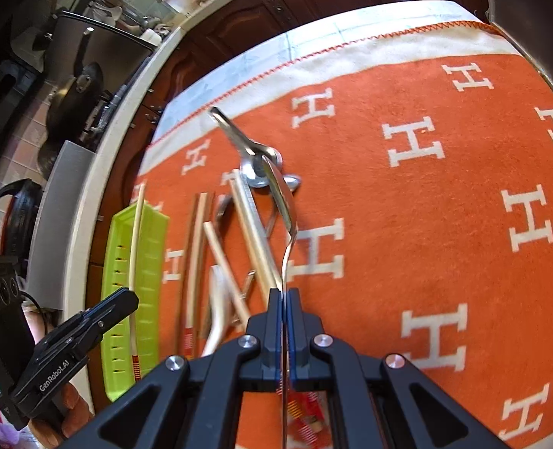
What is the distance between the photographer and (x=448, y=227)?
12.5 cm

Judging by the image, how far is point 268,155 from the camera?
217mm

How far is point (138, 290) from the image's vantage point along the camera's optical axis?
23.0 centimetres

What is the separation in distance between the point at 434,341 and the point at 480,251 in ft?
0.217

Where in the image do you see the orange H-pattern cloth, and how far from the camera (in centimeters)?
(434, 219), 13.2 centimeters

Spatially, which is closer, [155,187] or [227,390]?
[227,390]

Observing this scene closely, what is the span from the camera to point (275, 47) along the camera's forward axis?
0.312 meters

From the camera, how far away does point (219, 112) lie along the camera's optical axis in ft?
0.769

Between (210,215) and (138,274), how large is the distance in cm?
11.3

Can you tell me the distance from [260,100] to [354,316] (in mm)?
263

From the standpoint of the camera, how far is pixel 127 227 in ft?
1.067

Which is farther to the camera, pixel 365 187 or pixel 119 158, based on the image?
pixel 119 158

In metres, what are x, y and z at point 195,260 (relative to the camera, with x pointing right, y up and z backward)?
(-0.086, -0.038, -0.233)

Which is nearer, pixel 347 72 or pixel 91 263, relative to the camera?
pixel 347 72

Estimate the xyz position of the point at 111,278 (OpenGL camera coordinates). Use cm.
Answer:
(-25.7, -8.1, -28.7)

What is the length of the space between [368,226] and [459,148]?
99 millimetres

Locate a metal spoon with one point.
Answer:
(282,200)

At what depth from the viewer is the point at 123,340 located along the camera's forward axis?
0.274m

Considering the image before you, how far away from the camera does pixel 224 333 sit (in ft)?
0.618
